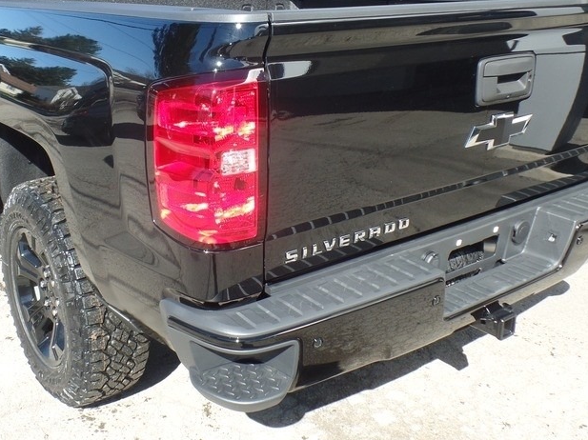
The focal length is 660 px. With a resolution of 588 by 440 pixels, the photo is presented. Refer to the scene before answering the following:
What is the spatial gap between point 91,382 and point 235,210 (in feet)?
3.48

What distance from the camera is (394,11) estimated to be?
6.09 ft

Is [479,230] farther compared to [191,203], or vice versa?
[479,230]

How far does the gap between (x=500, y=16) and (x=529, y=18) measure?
160mm

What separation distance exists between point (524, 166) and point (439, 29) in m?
0.80

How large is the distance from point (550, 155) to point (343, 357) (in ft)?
4.16

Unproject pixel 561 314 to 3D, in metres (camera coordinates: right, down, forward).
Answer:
(1.34, 0.48, 3.55)

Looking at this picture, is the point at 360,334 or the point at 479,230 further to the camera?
the point at 479,230

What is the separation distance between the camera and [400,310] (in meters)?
1.99

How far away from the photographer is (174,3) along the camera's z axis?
349 cm

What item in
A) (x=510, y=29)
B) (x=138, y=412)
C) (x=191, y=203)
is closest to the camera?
(x=191, y=203)

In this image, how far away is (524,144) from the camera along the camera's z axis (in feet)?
8.22

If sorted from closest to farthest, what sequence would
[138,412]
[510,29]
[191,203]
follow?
[191,203], [510,29], [138,412]

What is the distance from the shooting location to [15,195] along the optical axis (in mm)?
2527

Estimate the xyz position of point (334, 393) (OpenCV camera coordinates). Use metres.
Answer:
(0.16, 0.72, 2.81)

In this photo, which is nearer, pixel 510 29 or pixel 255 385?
pixel 255 385

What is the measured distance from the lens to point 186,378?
285 cm

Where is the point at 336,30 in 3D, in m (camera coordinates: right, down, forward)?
(0.11, -0.50, 1.74)

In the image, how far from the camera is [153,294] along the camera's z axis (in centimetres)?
192

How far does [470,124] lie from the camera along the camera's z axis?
224 cm

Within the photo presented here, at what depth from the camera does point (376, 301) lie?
6.28 feet

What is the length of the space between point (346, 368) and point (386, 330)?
16cm

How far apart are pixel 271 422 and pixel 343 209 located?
3.47 feet
